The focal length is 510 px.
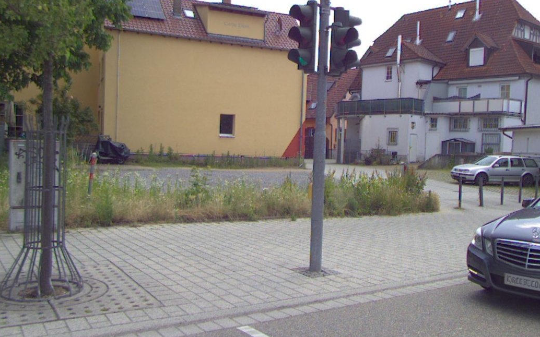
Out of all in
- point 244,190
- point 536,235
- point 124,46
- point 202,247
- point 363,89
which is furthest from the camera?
point 363,89

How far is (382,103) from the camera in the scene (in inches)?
1581

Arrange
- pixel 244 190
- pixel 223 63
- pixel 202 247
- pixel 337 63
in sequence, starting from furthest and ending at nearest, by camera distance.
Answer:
1. pixel 223 63
2. pixel 244 190
3. pixel 202 247
4. pixel 337 63

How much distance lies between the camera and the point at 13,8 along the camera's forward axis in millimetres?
5079

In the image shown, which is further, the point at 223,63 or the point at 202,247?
the point at 223,63

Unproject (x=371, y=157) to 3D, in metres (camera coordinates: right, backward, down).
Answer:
(7.66, -38.89, -0.80)

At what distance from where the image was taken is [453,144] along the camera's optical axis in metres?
38.4

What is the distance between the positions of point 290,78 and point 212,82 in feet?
15.8

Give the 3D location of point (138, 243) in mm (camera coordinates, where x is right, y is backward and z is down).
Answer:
(-1978, -7728, 1086)

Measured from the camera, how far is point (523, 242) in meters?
5.62

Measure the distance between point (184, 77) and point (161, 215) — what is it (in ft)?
61.3

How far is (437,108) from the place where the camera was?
38996 mm

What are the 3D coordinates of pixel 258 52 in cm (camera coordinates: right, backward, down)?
(-67, -2972, -647)

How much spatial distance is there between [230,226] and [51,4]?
6042 millimetres

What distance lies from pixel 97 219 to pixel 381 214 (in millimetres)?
6625

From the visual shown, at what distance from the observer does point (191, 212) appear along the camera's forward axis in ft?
35.4

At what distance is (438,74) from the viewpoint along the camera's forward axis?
4229 centimetres

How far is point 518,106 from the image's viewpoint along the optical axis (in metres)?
37.7

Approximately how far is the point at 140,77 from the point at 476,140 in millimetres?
24927

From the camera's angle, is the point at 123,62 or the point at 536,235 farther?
the point at 123,62

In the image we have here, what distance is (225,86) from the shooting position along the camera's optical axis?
95.2ft

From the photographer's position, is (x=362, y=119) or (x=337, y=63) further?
(x=362, y=119)

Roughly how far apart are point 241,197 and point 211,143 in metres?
17.1
